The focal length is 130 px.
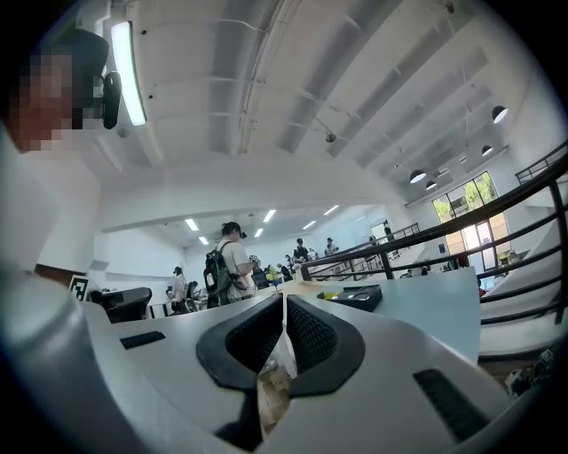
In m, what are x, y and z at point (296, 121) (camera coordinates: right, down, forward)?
(0.236, -2.139, 2.252)

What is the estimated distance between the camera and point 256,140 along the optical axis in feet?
8.027

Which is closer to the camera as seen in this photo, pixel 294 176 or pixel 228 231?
pixel 228 231

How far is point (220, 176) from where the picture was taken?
217.3cm

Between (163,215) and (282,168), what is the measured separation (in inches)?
94.19

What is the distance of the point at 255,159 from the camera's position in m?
2.549

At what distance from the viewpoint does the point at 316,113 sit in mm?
1999

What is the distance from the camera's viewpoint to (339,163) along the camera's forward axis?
3646 millimetres

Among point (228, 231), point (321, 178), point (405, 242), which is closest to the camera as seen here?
point (405, 242)

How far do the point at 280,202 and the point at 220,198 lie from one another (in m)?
1.059

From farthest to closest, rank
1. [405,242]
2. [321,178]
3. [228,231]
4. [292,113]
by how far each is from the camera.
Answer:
[321,178] > [292,113] > [228,231] > [405,242]

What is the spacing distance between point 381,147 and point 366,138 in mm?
766

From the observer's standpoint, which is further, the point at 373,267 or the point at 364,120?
the point at 373,267

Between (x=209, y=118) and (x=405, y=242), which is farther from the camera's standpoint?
(x=209, y=118)

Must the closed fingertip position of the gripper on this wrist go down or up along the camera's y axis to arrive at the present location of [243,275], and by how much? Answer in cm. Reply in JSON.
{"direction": "down", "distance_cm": 39.7}

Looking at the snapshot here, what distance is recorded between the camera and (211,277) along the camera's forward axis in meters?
1.206

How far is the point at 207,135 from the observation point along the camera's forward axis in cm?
189.4

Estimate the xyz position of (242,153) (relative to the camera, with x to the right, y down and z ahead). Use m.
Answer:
(-0.850, -1.496, 2.430)

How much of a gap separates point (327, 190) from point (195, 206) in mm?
2820

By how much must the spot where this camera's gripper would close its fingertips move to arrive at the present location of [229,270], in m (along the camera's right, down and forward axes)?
(-0.519, 0.345, 1.080)

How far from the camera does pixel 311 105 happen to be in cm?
194.2

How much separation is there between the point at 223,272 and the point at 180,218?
1.458 meters

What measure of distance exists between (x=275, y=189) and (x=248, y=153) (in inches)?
38.44

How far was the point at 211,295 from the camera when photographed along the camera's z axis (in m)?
1.137

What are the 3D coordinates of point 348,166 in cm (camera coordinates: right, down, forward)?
(200.7, -196.4, 380.0)

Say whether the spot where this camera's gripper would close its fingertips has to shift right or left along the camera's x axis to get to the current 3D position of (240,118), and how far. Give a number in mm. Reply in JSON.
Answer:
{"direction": "left", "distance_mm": 685}

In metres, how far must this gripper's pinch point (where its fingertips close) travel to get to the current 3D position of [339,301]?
0.714
